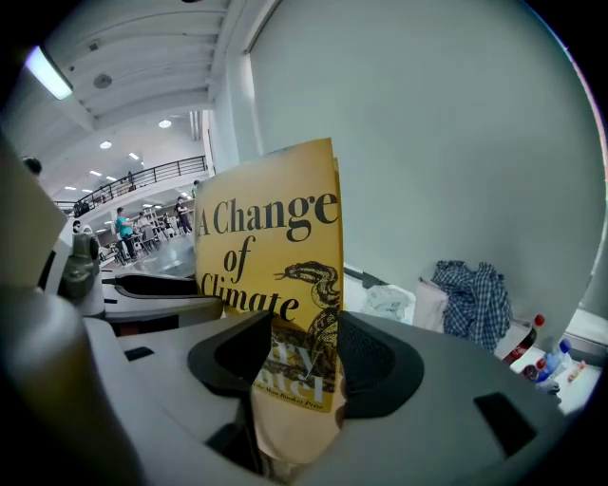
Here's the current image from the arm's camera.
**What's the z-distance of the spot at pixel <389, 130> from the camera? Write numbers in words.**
Thirty-six centimetres

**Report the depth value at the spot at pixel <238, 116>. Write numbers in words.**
Ninety-two centimetres

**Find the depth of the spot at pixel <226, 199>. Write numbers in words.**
Twelve centimetres

